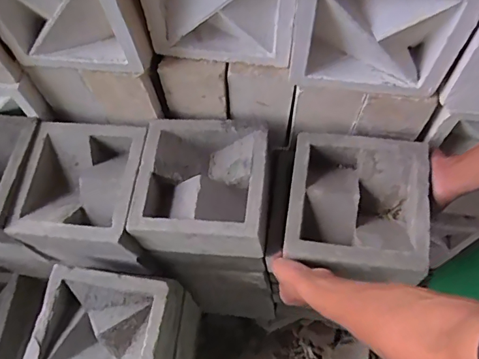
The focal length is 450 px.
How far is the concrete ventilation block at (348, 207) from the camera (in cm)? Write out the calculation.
Endpoints: (355, 135), (355, 279)
Real size ≈ 21.8 cm
Apparent size = 279 − 135 = 144 px
Distance = focal length × real size ÷ apparent size = 450 × 21.8 ÷ 144 = 68.1 cm
